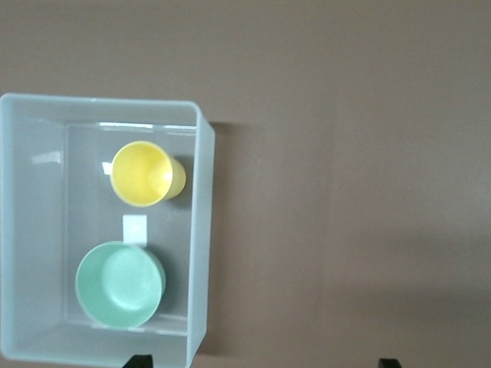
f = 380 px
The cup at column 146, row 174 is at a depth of 53 cm.
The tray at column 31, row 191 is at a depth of 50 cm.
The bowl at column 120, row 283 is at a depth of 56 cm.
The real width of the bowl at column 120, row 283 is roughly 12 cm.
